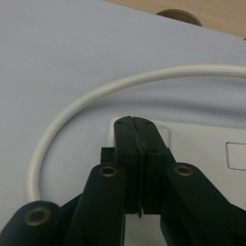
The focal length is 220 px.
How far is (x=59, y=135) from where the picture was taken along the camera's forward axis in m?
0.142

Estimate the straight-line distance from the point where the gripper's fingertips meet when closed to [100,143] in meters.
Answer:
0.034

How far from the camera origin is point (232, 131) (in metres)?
0.121

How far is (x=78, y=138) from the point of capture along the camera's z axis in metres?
0.142

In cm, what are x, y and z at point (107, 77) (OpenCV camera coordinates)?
(-1.2, -3.3, 16.1)

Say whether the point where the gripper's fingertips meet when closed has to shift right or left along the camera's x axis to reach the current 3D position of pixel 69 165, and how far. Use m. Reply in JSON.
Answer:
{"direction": "left", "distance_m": 0.036}

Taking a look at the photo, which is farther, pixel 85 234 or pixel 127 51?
pixel 127 51

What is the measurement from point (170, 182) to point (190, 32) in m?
0.150

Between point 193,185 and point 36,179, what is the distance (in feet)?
0.302

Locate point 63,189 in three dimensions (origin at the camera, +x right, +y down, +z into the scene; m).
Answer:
(-0.035, 0.039, 0.129)

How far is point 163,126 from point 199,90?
5.7cm

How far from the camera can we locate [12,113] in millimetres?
148

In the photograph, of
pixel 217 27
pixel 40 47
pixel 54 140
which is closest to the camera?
pixel 54 140

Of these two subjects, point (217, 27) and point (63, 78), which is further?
point (217, 27)

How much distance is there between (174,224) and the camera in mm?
67

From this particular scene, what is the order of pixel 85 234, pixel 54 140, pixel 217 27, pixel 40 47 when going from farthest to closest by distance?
1. pixel 217 27
2. pixel 40 47
3. pixel 54 140
4. pixel 85 234

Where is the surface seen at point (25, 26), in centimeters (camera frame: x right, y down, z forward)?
(-8.0, -8.0, 17.8)

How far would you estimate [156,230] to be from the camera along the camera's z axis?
3.28 inches

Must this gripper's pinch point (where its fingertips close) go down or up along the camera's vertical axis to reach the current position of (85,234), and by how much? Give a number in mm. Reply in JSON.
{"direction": "down", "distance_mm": 19}

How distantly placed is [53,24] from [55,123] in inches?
3.67

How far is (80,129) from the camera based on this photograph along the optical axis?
145 millimetres

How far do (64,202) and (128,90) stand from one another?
3.30 inches

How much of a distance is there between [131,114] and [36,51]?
0.090 metres

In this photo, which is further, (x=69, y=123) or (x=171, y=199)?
(x=69, y=123)

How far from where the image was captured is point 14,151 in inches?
5.41

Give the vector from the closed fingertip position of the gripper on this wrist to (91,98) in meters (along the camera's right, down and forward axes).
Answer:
(-0.023, -0.022, 0.028)

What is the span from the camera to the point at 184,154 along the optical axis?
115 mm
